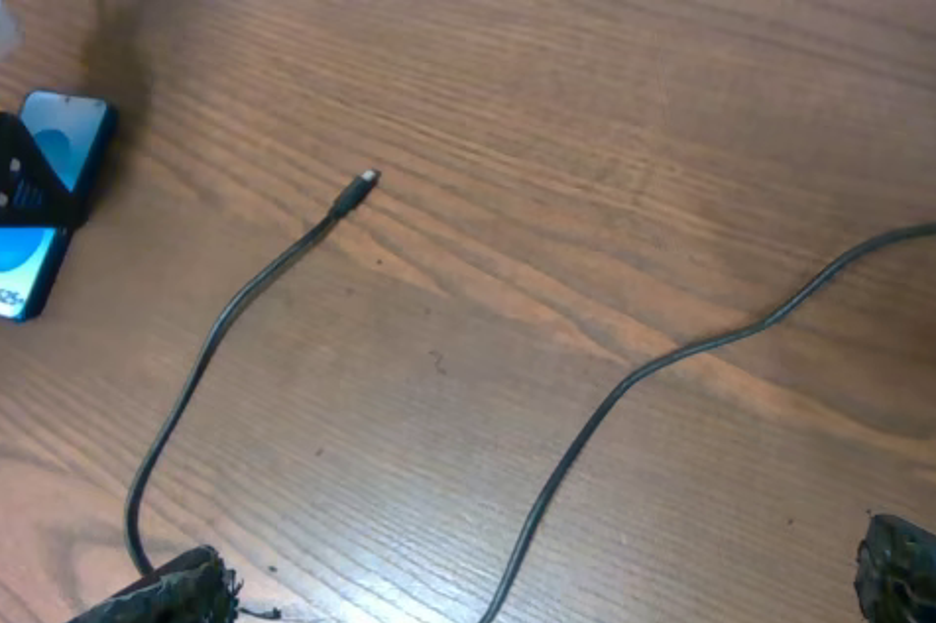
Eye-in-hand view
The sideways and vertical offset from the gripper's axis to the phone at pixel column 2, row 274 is 0.326m left and 0.049m down.
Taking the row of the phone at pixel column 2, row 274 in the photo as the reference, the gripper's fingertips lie below it.
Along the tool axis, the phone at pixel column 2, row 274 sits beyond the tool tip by 0.303m.
